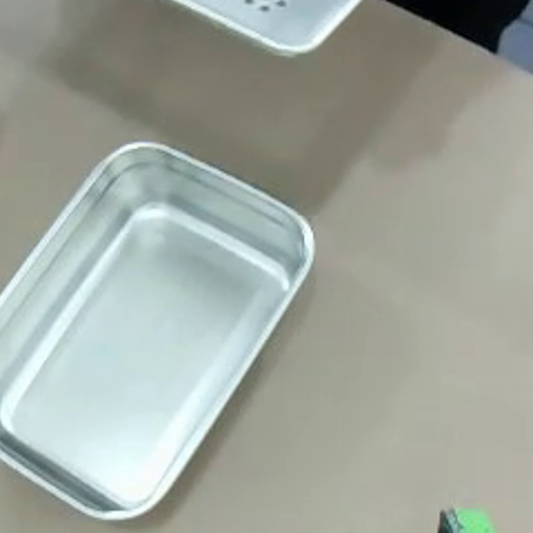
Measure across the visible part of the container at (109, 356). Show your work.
Physical size ≈ 13.0 cm
Edges: (31, 258), (233, 392)
Size in the image = √((233 − 31)² + (392 − 258)²) = 242 px
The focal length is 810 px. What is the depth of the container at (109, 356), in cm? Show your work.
Depth = focal length × physical size / size in the image = 810 × 13.0 / 242 = 43.5 cm
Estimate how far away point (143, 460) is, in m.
0.432
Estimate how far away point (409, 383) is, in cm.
43.1
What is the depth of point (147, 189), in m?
0.471
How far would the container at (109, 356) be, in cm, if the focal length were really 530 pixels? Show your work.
Depth = focal length × physical size / size in the image = 530 × 13.0 / 242 = 28.5 cm
